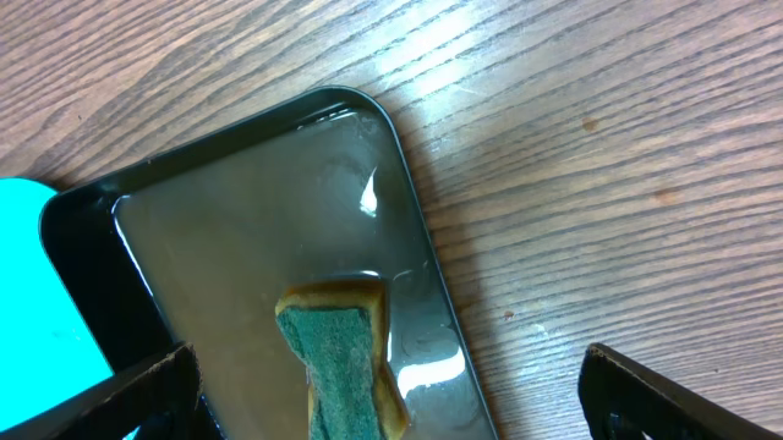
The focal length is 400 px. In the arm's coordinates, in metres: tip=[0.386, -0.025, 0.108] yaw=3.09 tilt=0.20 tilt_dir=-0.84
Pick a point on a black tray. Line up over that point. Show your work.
Black tray: pixel (245, 232)
Spot straight below the gripper: (421, 225)
Error right in the picture: about -0.096 m
Error up in the picture: about -0.009 m
Picture right, in the arm's axes = (cos(yaw), sin(yaw)) = (cos(3.09), sin(3.09)) = (-0.999, 0.052)
Picture up, in the arm's axes = (-sin(yaw), cos(yaw)) = (-0.052, -0.999)
Move = error right * picture right + error up * picture up = -0.096 * (-0.999, 0.052) + (-0.009) * (-0.052, -0.999) = (0.096, 0.004) m
New position = tip + move = (0.386, -0.025) + (0.096, 0.004) = (0.482, -0.021) m
Length of the move = sqrt(0.096^2 + 0.004^2) = 0.096 m
Lined up already (within 0.02 m)? 0.096 >= 0.02, so no
